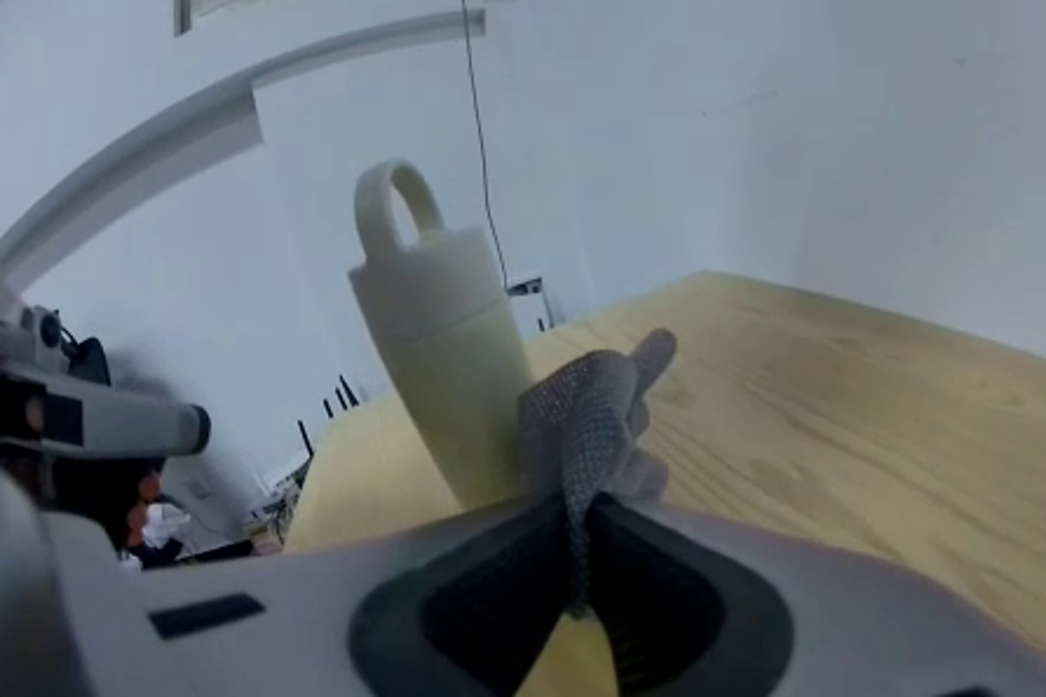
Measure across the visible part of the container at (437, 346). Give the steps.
Real size ≈ 5.4 cm
Opposite edges: (381, 356), (509, 304)
Size in pixels = √((509 − 381)² + (356 − 304)²) = 138 px
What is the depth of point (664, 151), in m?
0.551
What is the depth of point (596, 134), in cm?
70.6
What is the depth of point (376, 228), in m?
0.105
